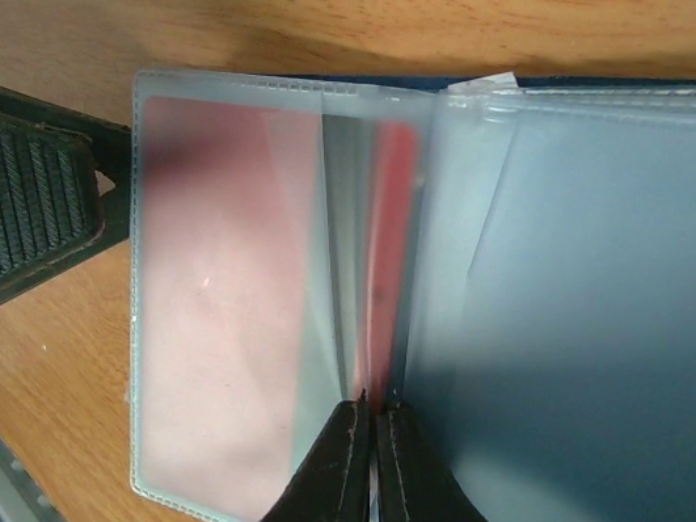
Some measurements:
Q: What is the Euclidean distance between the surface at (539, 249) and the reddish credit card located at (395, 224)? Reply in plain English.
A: Close to 0.023m.
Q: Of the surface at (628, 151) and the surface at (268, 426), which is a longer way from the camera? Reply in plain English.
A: The surface at (268, 426) is more distant.
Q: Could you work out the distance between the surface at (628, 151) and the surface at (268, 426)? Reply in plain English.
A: Approximately 0.080m.
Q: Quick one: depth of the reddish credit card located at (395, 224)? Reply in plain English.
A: 0.086m.
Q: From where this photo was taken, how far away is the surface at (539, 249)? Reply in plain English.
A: I'd say 0.075m.
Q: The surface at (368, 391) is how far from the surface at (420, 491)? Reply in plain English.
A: I'd say 0.030m.
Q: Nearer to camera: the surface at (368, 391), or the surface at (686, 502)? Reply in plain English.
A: The surface at (686, 502), I think.
